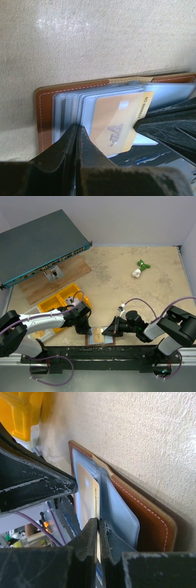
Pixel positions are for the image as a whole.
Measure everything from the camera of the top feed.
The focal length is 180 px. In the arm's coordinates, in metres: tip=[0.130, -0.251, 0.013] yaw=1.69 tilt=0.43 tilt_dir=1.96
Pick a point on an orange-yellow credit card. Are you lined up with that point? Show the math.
Orange-yellow credit card: at (115, 120)
Going straight down, the gripper lands at: (72, 119)
Error right in the image ~ 0.035 m
Error up in the image ~ -0.001 m
Image right, in the arm's axes = (cos(yaw), sin(yaw)) = (cos(1.69), sin(1.69)) = (-0.119, 0.993)
Image up, in the arm's axes = (-sin(yaw), cos(yaw)) = (-0.993, -0.119)
Move = error right * image right + error up * image up = 0.035 * (-0.119, 0.993) + (-0.001) * (-0.993, -0.119) = (-0.003, 0.035) m
Target = tip + move = (0.130, -0.251) + (-0.003, 0.035) = (0.127, -0.216) m
Distance to move = sqrt((-0.003)**2 + 0.035**2) = 0.035 m
Lined up (within 0.02 m)? 0.035 >= 0.02, so no
